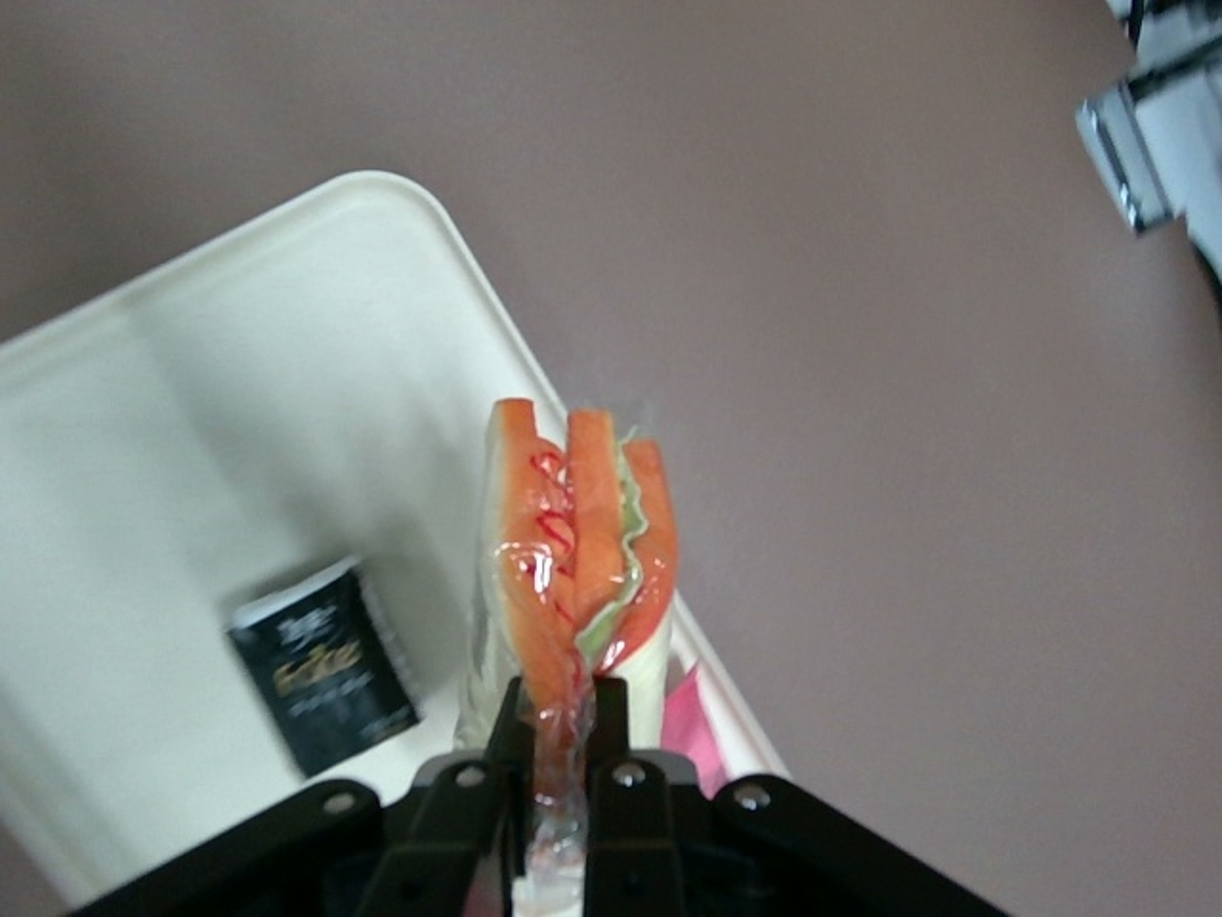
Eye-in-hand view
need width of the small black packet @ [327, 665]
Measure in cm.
around 4.9 cm

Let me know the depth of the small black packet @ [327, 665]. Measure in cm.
around 29.2 cm

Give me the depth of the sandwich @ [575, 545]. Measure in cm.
around 16.1 cm

